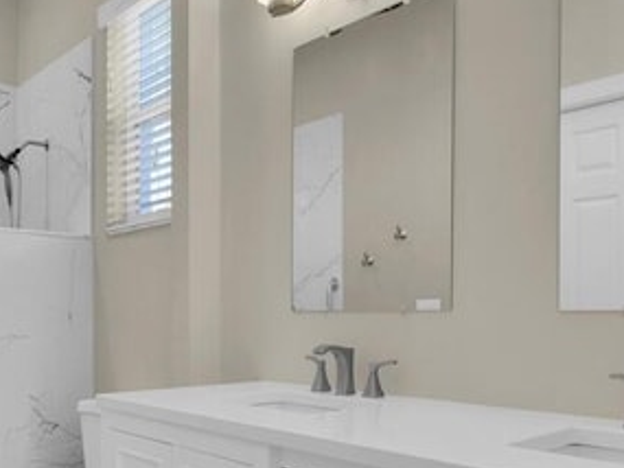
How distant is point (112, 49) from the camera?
3054mm

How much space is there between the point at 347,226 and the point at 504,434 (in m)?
0.89

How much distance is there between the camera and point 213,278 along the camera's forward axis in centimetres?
236

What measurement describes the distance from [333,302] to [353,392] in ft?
0.92

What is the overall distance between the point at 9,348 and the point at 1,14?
73.7 inches

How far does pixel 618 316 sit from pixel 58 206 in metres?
2.71

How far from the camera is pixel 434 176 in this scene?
5.68ft

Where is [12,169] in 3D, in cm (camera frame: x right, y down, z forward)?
(-154, -31, 364)

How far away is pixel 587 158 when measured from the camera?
4.70 ft

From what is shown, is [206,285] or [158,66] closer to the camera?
[206,285]

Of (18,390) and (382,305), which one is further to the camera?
(18,390)

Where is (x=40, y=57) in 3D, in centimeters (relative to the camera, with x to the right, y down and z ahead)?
(-135, -85, 358)

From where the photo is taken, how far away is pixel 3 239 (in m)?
2.82

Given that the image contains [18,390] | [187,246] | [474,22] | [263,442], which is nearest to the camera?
[263,442]

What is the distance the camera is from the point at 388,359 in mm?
1788

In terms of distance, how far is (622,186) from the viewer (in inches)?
54.3

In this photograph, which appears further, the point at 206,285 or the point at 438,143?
the point at 206,285

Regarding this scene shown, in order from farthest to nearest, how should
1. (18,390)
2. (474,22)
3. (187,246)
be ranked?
(18,390) > (187,246) > (474,22)

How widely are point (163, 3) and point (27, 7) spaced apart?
4.17ft

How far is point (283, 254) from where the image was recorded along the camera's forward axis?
2.15m

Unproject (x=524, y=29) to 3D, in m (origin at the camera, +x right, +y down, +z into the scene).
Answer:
(0.46, -0.44, 1.59)

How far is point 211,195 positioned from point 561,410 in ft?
4.59

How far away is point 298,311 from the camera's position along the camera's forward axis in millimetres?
2074
